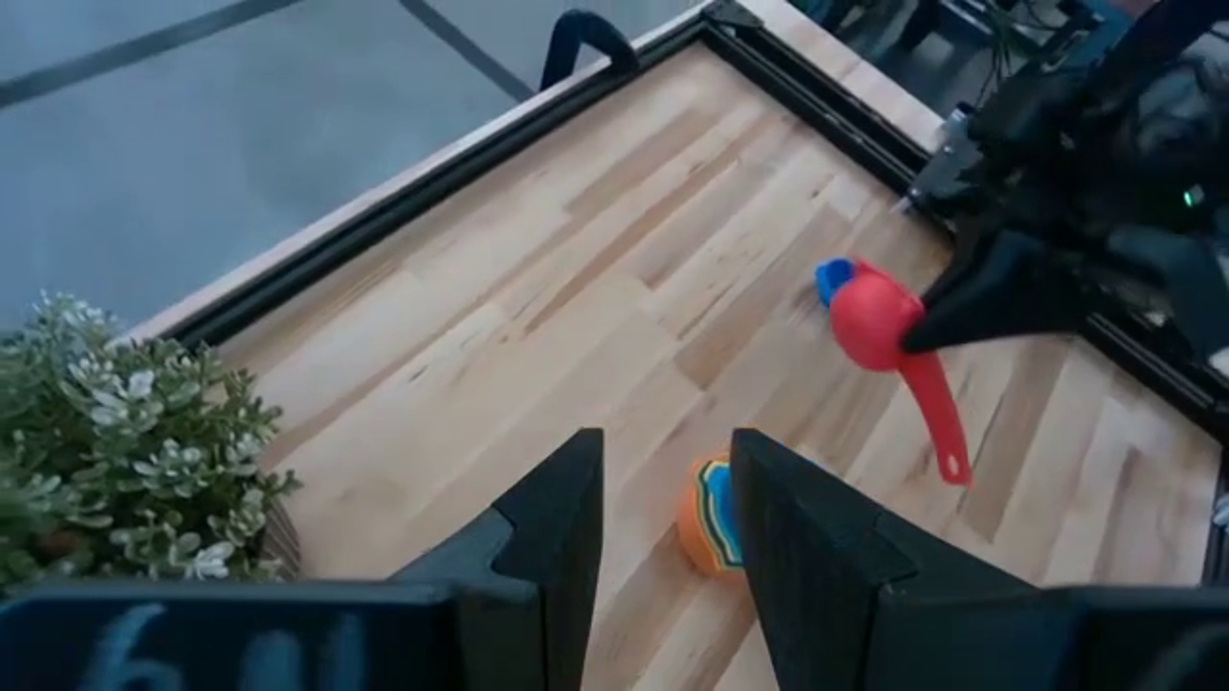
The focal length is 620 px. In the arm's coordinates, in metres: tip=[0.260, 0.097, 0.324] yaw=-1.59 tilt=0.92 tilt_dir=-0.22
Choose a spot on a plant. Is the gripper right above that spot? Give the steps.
Plant: pixel (139, 496)
Spot straight below the gripper: (503, 651)
Gap right in the image ≈ -0.147 m
Gap up in the image ≈ 0.028 m
Image right, in the arm's axes = (cos(yaw), sin(yaw)) = (cos(-1.59), sin(-1.59)) = (-0.019, -1.000)
Image up, in the arm's axes = (-sin(yaw), cos(yaw)) = (1.000, -0.019)
Move = gap right × image right + gap up × image up = -0.147 × (-0.019, -1.000) + 0.028 × (1.000, -0.019) = (0.031, 0.146) m
Goal = tip + move = (0.260, 0.097) + (0.031, 0.146) = (0.291, 0.243) m
Length of the move = √(0.031² + 0.146²) = 0.149 m
Lined up (within 0.02 m)? 0.149 ≥ 0.02, so no
